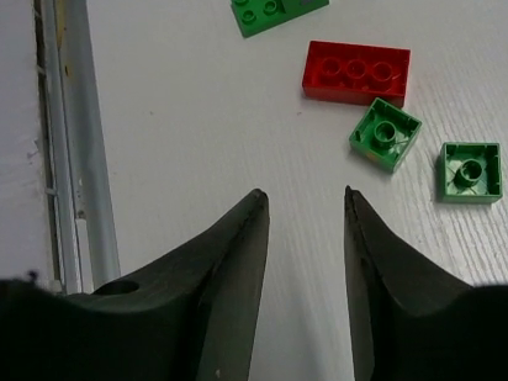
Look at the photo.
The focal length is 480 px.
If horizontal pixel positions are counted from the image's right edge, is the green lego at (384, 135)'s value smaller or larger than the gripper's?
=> Smaller
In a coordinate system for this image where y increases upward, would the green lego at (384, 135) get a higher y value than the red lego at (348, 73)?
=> No
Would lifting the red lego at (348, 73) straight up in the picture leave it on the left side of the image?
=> No
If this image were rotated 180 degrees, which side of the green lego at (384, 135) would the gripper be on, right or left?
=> Right
